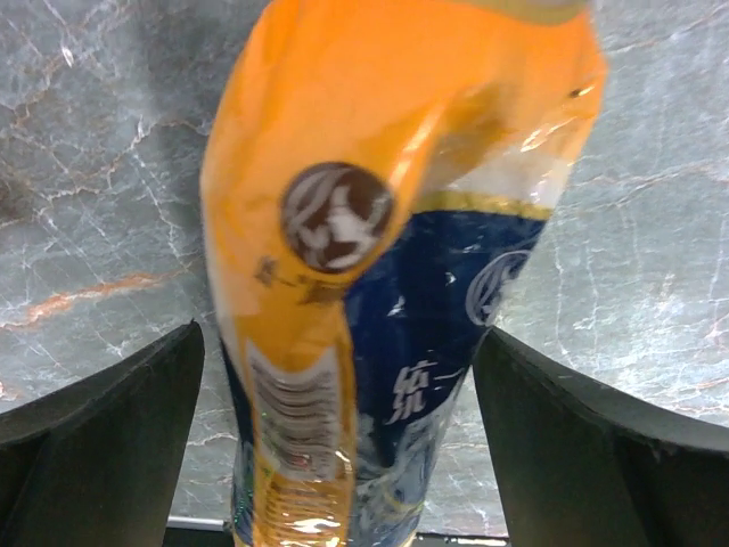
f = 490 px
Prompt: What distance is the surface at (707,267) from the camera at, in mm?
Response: 131 millimeters

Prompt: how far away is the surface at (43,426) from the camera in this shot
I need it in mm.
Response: 74 millimeters

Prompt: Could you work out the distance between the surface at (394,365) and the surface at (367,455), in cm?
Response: 2.8 centimeters

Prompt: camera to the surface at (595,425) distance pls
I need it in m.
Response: 0.080 meters

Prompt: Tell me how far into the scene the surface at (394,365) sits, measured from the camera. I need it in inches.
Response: 4.2 inches

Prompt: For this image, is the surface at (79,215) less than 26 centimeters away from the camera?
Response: Yes

